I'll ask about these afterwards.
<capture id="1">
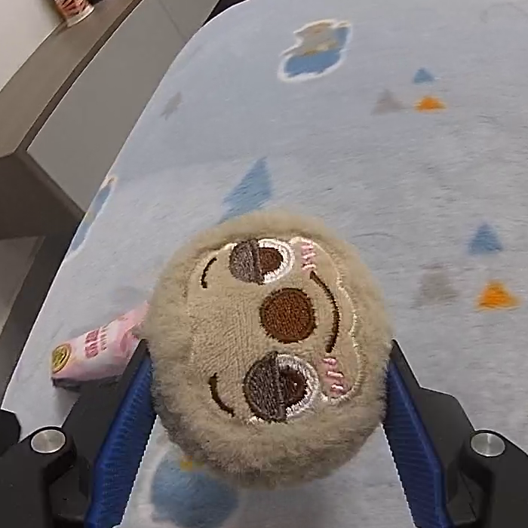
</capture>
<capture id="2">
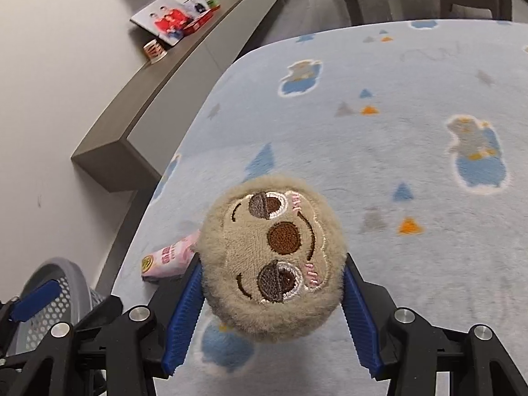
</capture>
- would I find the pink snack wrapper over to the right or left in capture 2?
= left
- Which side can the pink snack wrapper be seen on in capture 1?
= left
